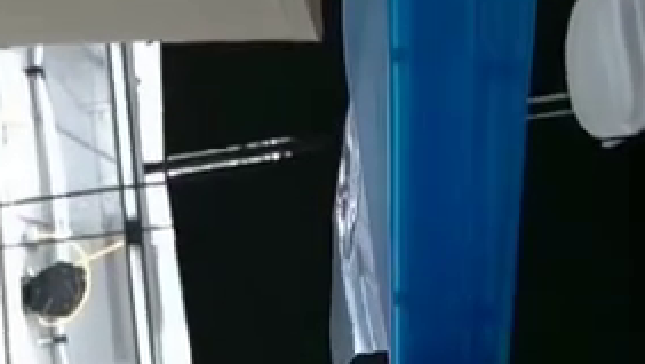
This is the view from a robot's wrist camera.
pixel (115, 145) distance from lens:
11.3 feet
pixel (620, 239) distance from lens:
3.7 feet
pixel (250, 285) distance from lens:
6.5 feet
